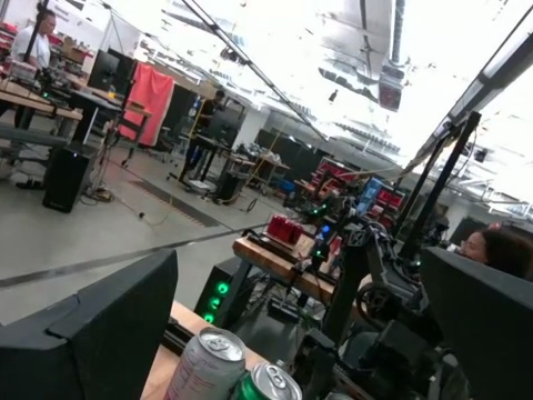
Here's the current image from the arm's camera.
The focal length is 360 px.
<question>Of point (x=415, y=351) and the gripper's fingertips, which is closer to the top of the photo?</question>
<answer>The gripper's fingertips are nearer the top of the photo than point (x=415, y=351).</answer>
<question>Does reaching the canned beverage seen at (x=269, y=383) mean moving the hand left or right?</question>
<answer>Left, no doubt.</answer>
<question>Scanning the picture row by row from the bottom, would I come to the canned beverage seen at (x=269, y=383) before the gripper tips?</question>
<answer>Yes.</answer>
